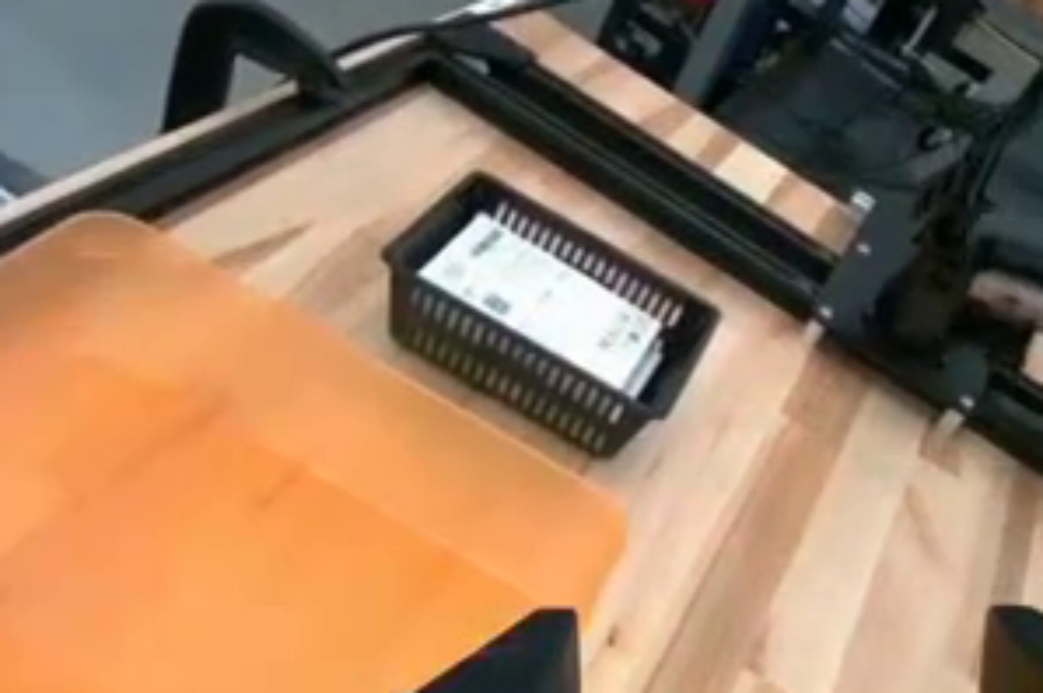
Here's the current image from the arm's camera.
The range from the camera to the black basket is 58.1 cm.
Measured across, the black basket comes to 15.9 cm.
